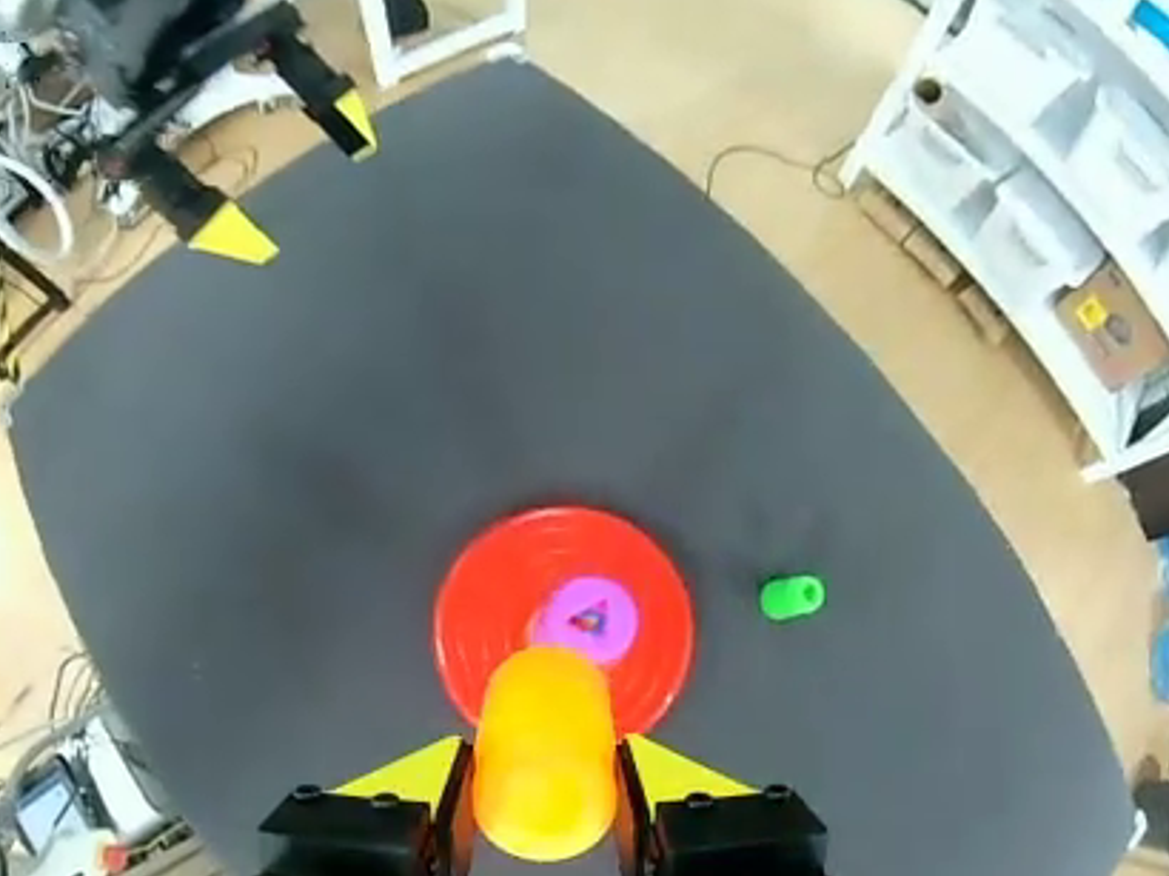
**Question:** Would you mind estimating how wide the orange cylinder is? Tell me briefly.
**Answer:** Best guess: 1.0 inches.

